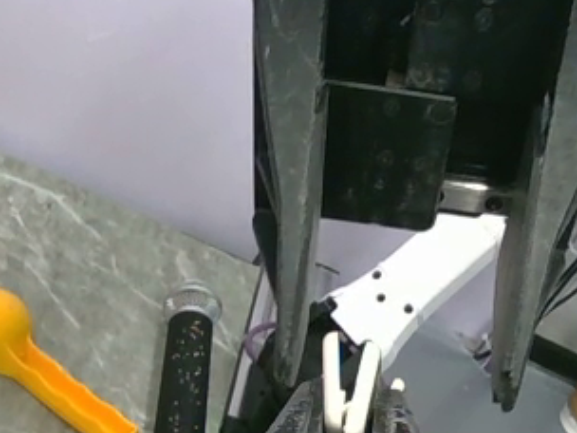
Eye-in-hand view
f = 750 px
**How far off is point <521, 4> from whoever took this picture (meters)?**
0.201 m

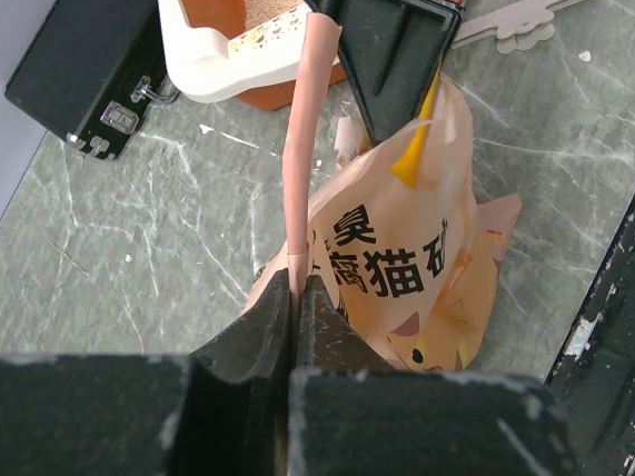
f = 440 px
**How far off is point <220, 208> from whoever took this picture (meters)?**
0.474 m

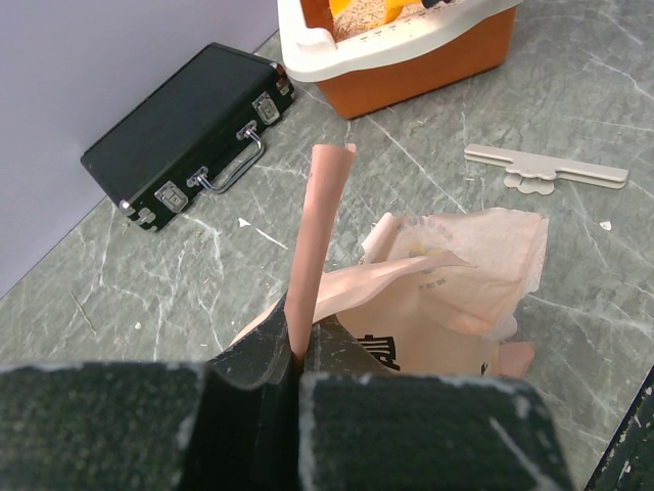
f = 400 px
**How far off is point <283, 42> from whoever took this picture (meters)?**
0.475 m

